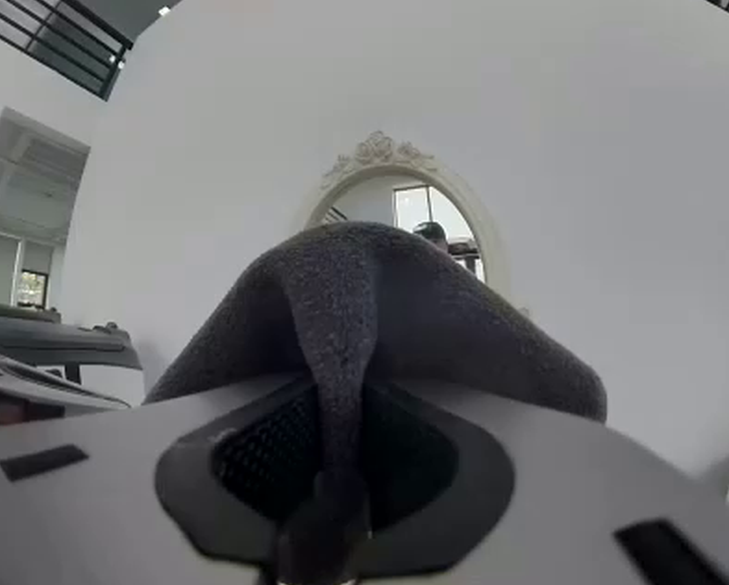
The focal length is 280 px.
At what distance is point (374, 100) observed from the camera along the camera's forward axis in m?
0.658

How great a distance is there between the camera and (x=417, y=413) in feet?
0.265

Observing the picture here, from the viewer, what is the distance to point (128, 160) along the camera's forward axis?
3.679 ft

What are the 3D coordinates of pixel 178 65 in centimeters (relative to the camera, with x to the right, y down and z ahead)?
(-107.5, -126.9, 106.9)

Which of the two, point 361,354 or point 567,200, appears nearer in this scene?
point 361,354

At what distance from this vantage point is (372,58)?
66.8 centimetres

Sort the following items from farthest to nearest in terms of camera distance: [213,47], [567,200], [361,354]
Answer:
[213,47], [567,200], [361,354]

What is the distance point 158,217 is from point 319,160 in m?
0.776

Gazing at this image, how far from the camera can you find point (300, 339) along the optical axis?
0.309 ft

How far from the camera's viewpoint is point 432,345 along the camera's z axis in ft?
0.311

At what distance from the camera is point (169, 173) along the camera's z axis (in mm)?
957

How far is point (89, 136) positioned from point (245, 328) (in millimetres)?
2823

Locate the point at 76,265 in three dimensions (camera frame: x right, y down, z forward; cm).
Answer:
(-177.2, -7.1, 123.9)

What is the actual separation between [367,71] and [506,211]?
1.898 feet

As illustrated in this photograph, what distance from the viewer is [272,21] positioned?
83.7 centimetres

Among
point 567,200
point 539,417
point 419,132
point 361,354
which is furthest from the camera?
point 419,132

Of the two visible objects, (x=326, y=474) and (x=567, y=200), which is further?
(x=567, y=200)

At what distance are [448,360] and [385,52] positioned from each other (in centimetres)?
92.7

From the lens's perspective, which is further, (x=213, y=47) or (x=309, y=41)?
(x=213, y=47)

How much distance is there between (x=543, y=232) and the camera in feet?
1.733

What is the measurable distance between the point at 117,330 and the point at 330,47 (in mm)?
1229

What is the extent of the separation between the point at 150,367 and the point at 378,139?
3.720 feet

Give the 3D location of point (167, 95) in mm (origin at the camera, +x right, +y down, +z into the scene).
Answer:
(-1078, -1034, 1061)
